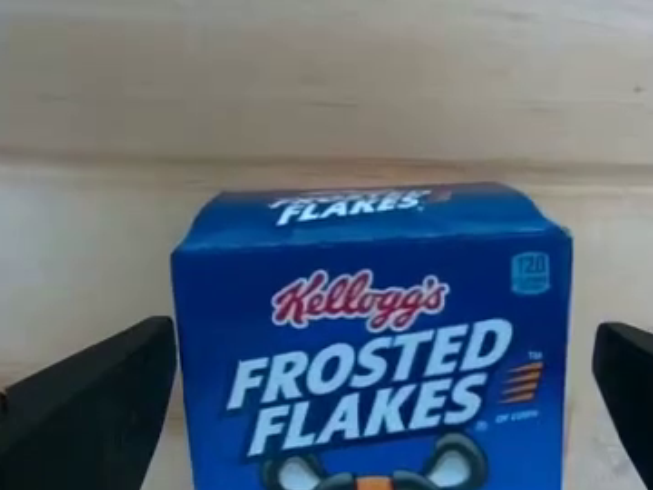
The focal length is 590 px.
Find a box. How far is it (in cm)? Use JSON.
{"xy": [374, 298], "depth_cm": 10.6}
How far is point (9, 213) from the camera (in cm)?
14.6
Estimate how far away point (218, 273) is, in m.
0.104
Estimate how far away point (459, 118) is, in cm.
13.9
